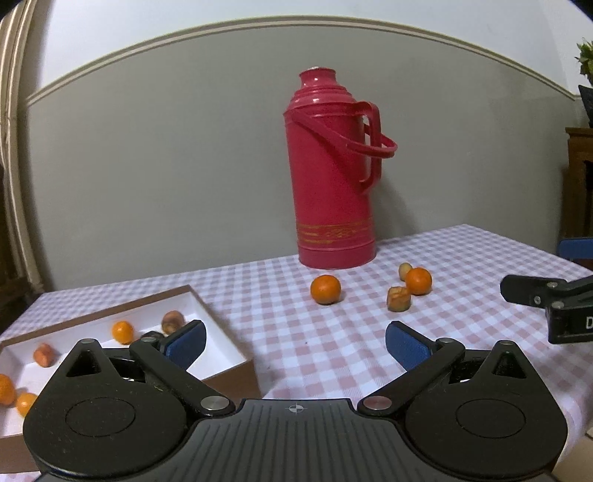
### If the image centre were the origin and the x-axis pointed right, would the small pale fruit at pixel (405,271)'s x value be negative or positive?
positive

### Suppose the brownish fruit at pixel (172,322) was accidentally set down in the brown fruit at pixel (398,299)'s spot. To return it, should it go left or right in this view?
left

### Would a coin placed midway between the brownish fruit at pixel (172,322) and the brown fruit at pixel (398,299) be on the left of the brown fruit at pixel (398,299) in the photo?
yes

